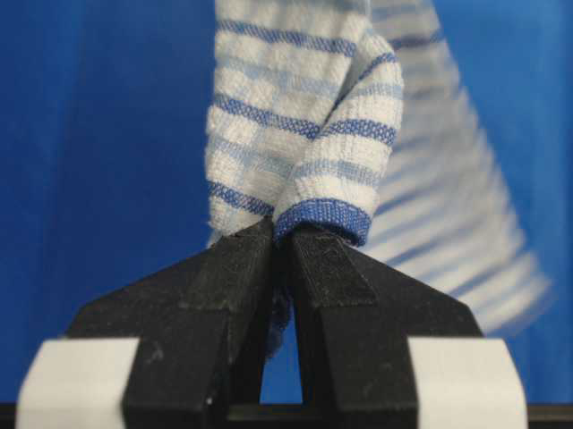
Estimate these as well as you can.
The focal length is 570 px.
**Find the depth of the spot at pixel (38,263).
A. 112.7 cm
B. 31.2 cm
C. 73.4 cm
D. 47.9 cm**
B.

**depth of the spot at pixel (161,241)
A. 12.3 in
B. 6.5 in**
A.

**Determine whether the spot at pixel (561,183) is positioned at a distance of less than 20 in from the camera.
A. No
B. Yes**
B.

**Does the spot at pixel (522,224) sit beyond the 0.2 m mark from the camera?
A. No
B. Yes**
B.

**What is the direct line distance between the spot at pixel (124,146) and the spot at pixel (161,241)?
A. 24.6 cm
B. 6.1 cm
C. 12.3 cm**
B.

